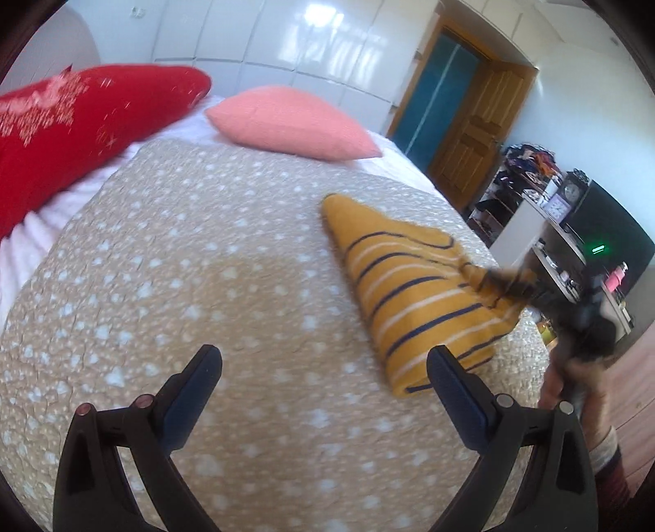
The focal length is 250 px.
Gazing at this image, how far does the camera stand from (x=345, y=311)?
0.883 ft

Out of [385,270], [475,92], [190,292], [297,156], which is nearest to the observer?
[190,292]

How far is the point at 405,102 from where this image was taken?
224.8cm

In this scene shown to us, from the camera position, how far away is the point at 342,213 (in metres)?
0.34

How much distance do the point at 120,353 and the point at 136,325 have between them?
0.105 feet

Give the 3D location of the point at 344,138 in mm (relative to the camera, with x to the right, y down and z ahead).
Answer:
(46, -306, 506)

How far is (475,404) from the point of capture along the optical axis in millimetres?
64

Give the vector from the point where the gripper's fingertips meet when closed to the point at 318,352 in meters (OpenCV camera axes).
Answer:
(-0.005, 0.037, 0.094)

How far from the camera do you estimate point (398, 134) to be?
2.78 metres

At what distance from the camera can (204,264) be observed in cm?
25.2

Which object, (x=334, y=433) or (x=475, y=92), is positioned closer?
(x=334, y=433)

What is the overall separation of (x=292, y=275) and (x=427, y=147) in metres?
3.47

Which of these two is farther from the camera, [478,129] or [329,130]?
[478,129]

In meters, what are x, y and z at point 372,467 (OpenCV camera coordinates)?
(0.039, 0.155, 0.156)

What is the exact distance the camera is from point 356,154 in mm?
539

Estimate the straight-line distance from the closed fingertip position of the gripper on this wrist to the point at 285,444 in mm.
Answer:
100

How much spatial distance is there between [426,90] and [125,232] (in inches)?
134.91

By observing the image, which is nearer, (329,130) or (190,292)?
(190,292)

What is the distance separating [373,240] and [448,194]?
114.27 inches

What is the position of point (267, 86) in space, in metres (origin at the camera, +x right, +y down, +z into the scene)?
(-0.136, -0.455, 0.476)

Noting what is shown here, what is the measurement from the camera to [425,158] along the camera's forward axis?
3.04 m

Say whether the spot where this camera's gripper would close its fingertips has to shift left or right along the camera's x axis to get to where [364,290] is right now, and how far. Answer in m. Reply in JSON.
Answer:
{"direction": "right", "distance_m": 0.043}

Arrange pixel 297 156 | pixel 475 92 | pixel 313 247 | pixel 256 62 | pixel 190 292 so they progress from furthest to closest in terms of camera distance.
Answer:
pixel 475 92 → pixel 256 62 → pixel 297 156 → pixel 313 247 → pixel 190 292

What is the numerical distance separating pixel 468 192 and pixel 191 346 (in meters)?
2.88

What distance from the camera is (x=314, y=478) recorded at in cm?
14.1

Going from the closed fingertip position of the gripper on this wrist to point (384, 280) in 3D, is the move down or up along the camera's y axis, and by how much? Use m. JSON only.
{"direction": "up", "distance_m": 0.029}

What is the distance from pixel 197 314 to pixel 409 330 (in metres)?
0.19
